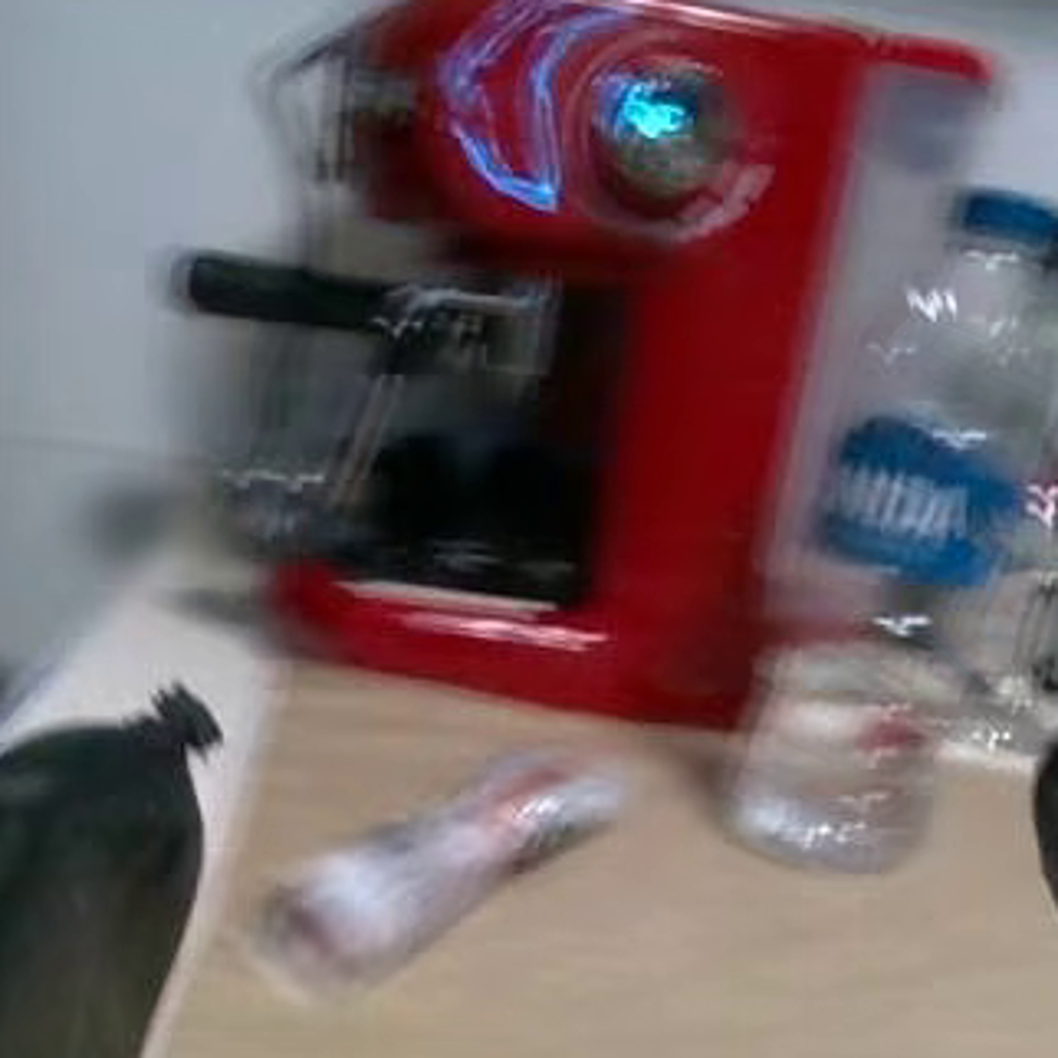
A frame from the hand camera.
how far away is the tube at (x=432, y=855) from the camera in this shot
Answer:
34.6 cm
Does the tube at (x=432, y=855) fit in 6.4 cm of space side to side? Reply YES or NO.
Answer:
YES
